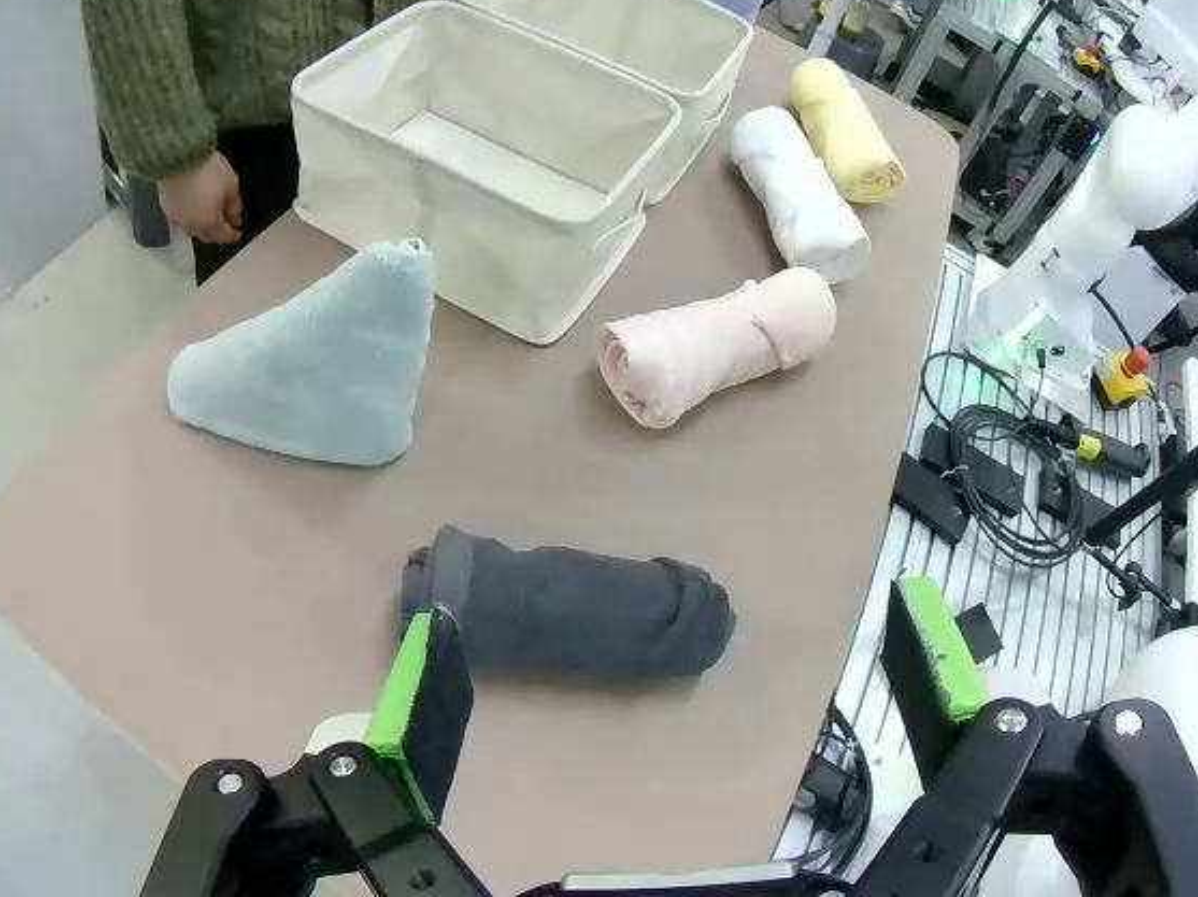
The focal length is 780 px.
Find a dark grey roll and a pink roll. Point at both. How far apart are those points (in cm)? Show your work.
Dark grey roll: at (549, 607), depth ≈ 44.3 cm
Pink roll: at (669, 358), depth ≈ 57.6 cm
Gap in the image plane ≈ 17.2 cm
Depth gap = 57.6 − 44.3 = 13.3 cm
Straight-line distance = √(gap in the image plane² + depth gap²) = √(17.2² + 13.3²) = 21.7 cm
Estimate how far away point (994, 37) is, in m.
1.909
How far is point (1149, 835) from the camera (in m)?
0.063
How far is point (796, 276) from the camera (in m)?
0.663
